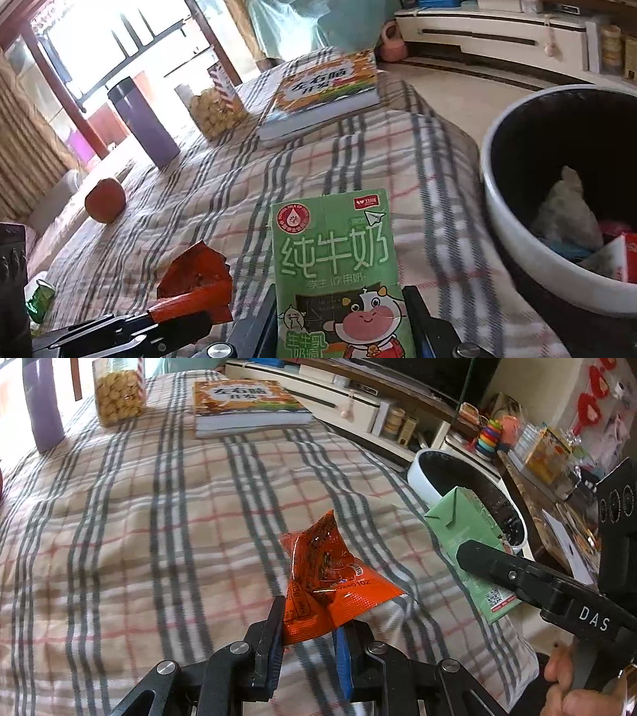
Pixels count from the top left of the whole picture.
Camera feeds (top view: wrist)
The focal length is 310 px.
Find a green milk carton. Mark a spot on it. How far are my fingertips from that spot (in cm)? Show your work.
Where the fingertips would meet: at (343, 297), depth ~ 12.9 cm
Green milk carton: at (338, 295), depth ~ 9.7 cm
Ahead = object depth - fingertip depth = 9.7 - 12.9 = -3.2 cm
Right of the fingertips ~ -0.2 cm
Down from the fingertips ~ -1.0 cm
Total distance = sqrt(ahead**2 + right**2 + down**2) = sqrt((-3.2)**2 + (-0.2)**2 + (-1.0)**2) = 3.4 cm
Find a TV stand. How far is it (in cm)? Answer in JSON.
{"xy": [509, 24], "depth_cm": 101.7}
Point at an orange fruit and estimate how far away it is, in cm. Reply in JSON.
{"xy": [106, 198], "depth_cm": 46.9}
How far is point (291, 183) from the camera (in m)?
0.287
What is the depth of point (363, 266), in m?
0.102
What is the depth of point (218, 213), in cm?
32.1
